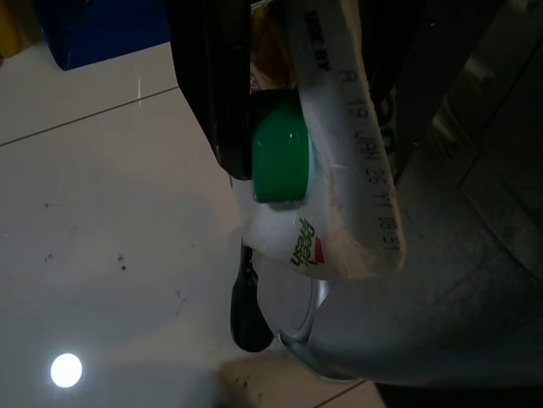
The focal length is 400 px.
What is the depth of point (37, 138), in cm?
60.7
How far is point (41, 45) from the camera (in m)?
0.624
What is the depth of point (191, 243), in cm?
59.3
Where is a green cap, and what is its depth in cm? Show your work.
Pixel: (279, 158)
Edges: (281, 102), (281, 202)
Size in the image = 202 - 102 = 100 px
Actual size ≈ 2.3 cm
Depth = focal length · actual size / size in the image = 400 · 2.3 / 100 = 9.2 cm
